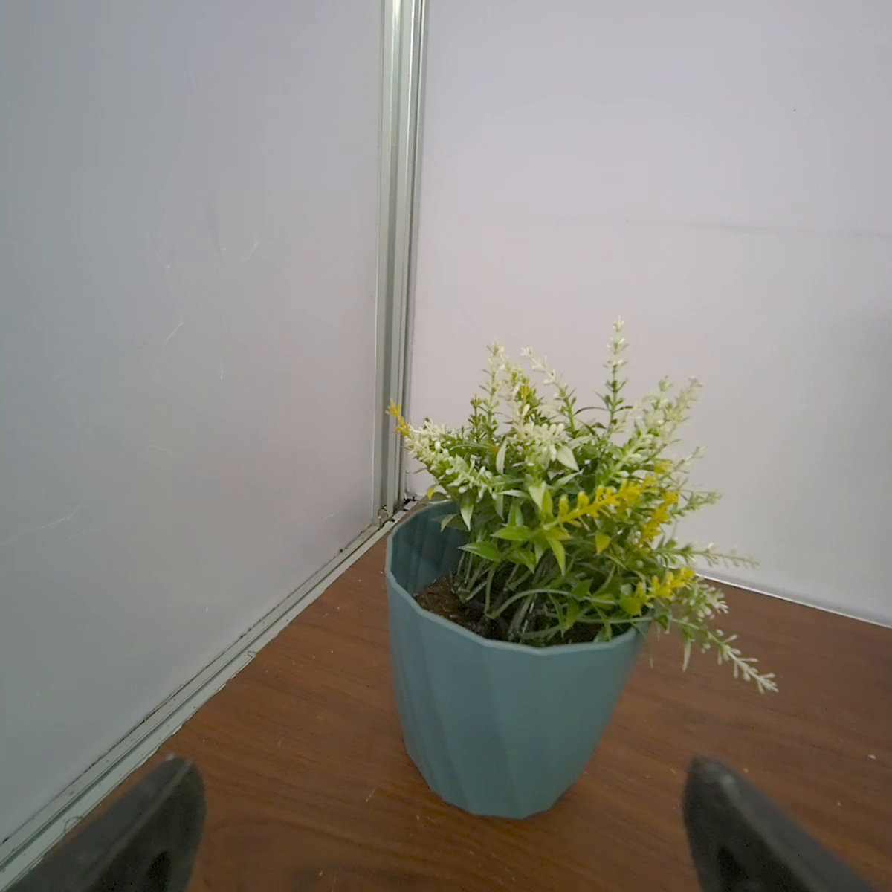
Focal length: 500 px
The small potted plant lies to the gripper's right.
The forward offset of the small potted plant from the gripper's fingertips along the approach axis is 9 cm.
